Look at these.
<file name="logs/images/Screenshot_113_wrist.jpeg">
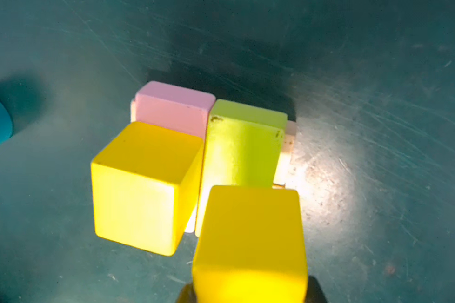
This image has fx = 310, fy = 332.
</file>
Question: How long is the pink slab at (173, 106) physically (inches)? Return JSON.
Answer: {"estimate_in": 1.2}

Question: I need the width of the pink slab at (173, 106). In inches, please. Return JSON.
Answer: {"estimate_in": 0.7}

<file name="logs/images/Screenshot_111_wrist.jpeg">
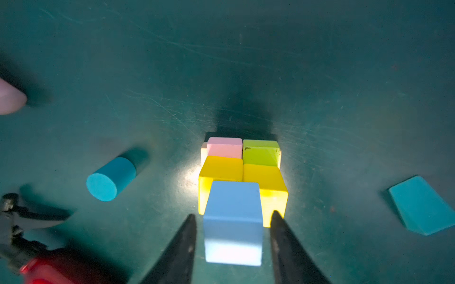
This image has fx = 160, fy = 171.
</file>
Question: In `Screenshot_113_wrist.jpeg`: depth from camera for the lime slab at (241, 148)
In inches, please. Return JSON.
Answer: {"estimate_in": 4.8}

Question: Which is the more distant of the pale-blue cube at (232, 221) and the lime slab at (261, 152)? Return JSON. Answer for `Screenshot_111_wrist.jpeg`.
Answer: {"estimate": "lime slab"}

